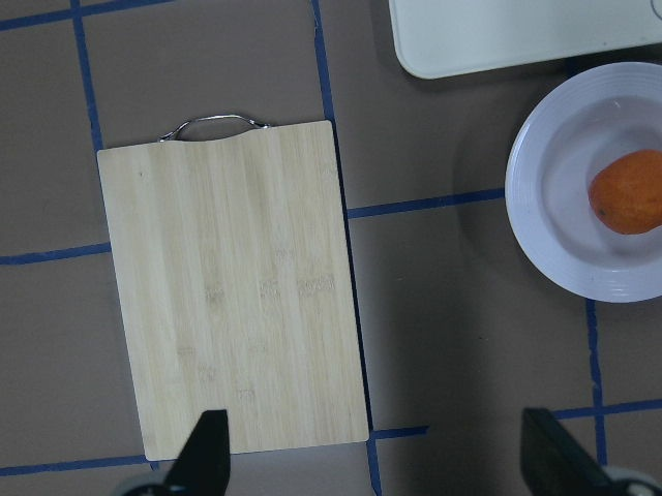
The plate @ column 603, row 116 within 0.2 m of the fingers' ends? (Y/N)
N

The fruit within 0.16 m of the fingers' ends? (Y/N)
N

